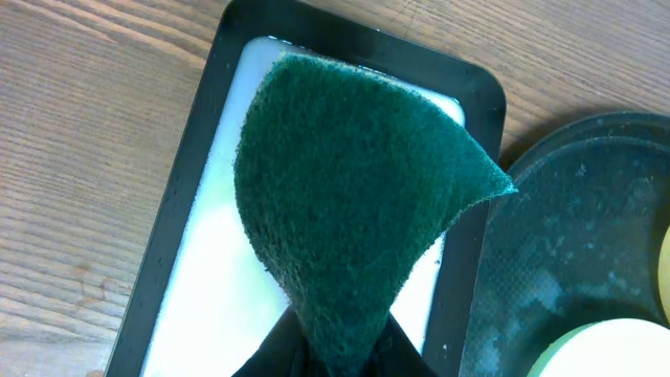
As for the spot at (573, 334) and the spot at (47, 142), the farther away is the spot at (573, 334).
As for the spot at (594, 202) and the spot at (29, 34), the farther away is the spot at (594, 202).
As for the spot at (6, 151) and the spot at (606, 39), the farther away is the spot at (606, 39).
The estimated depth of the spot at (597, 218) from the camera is 0.273 m.
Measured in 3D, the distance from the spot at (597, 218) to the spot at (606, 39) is 0.164 m.
